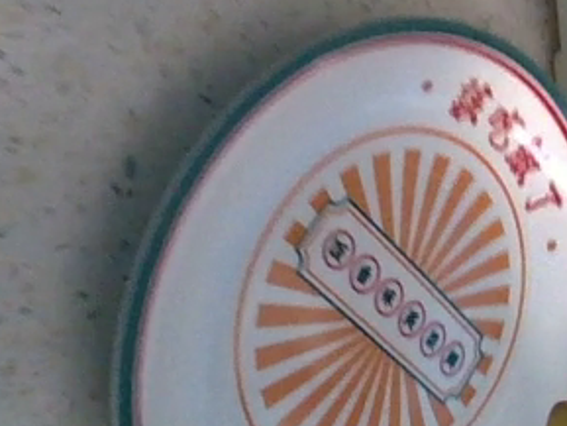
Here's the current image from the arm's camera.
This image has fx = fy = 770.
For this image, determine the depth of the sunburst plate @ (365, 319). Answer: 23.0 centimeters
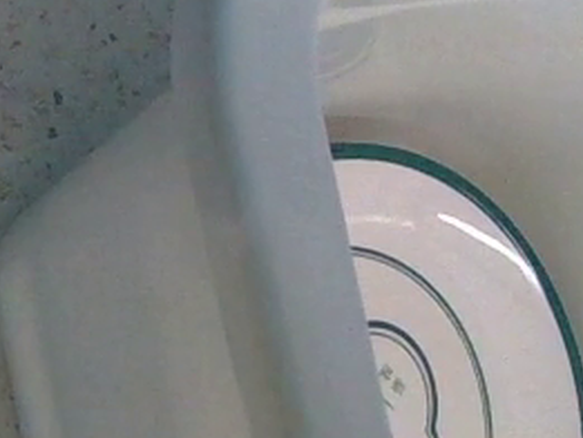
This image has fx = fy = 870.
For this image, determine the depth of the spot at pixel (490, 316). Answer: 29.5 centimeters
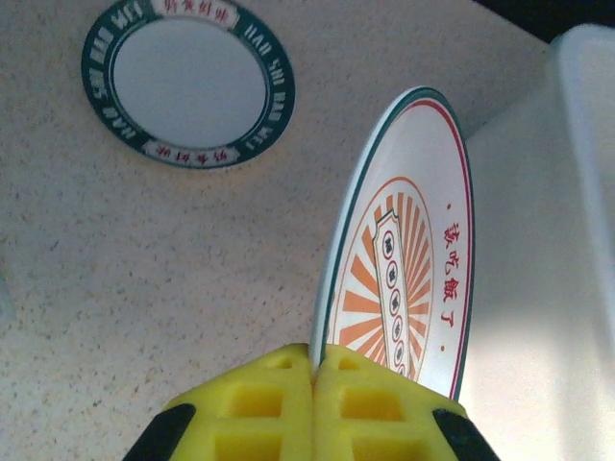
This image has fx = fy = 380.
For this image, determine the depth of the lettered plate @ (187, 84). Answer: 33.3 centimeters
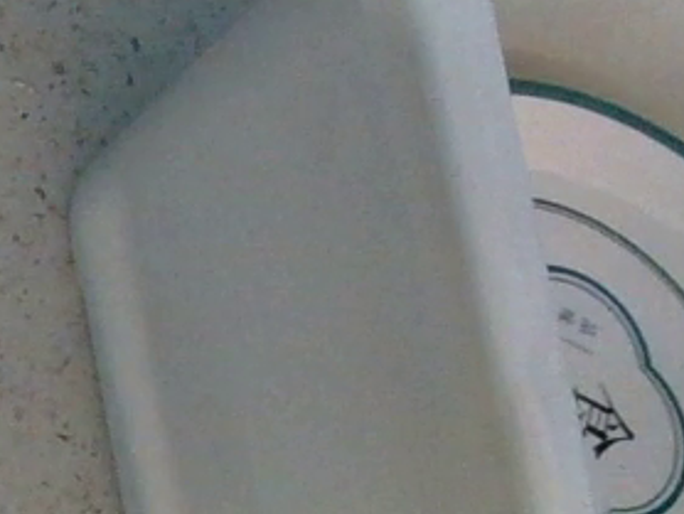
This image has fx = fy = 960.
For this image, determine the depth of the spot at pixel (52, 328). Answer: 26.0 centimeters
